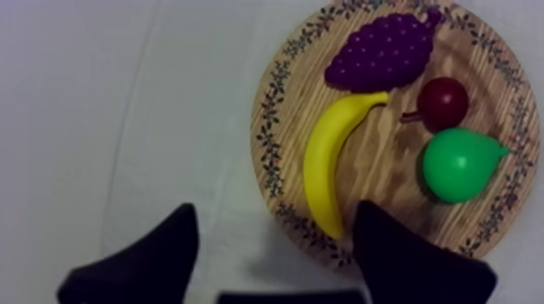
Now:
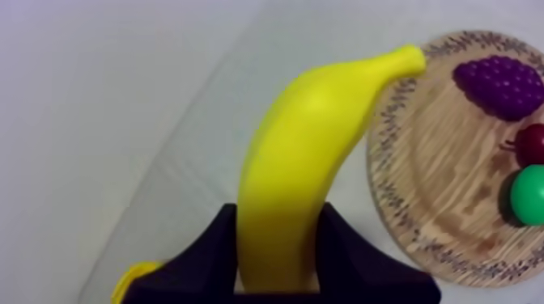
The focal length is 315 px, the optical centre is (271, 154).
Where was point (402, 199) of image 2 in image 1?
[306, 218]
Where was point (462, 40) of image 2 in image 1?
[322, 19]
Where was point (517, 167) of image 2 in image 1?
[430, 136]
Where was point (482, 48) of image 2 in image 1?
[347, 18]
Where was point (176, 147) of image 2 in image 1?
[109, 225]
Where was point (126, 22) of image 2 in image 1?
[13, 144]
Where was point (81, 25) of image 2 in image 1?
out of view
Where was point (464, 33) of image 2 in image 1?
[322, 11]
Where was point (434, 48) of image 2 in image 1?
[292, 43]
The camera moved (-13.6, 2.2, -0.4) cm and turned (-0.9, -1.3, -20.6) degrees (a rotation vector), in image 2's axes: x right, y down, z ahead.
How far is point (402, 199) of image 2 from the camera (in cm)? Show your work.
Match in image 1: (306, 218)
Lens distortion: too large to triangulate
Depth: about 34.6 cm
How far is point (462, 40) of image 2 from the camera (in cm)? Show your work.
Match in image 1: (322, 19)
Lens distortion: too large to triangulate
Depth: about 33.9 cm
